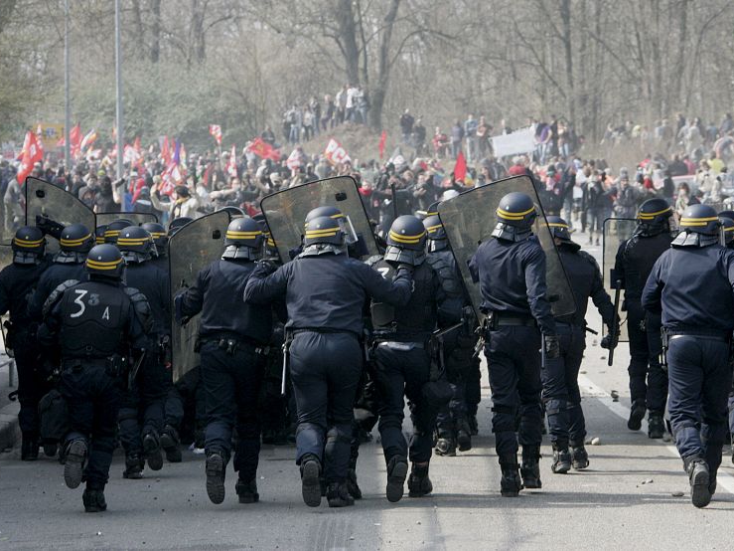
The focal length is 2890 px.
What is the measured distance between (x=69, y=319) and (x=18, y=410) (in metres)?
6.91

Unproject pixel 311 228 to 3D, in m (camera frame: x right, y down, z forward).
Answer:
(-0.31, -0.27, 16.33)

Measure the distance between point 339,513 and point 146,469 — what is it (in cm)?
405

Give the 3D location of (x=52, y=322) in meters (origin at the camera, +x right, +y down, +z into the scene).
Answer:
(-1.86, 0.28, 17.03)

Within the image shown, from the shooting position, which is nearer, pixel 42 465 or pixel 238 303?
pixel 238 303

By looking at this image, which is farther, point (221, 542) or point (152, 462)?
point (152, 462)

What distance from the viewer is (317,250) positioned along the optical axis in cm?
1623

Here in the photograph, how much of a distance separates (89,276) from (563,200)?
48.3m

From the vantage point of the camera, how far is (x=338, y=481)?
52.7ft

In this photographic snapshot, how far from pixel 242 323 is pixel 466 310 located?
85.6 inches

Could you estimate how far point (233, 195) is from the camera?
179 feet

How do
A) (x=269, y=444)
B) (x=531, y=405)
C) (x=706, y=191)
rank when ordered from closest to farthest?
(x=531, y=405) → (x=269, y=444) → (x=706, y=191)

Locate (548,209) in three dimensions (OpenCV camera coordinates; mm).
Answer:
(4063, -1476, 64563)

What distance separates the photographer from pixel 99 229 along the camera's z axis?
23500 millimetres

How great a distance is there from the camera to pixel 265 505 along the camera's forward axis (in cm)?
1672

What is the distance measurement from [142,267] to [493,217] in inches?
98.9

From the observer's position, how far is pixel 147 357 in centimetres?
1889

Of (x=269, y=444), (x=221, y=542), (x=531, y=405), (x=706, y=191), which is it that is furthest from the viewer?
(x=706, y=191)

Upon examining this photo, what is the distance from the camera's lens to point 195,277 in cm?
1936

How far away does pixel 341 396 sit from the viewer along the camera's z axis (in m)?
16.1

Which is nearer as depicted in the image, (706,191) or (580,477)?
(580,477)

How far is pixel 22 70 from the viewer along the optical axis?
72936mm

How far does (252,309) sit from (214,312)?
0.23m
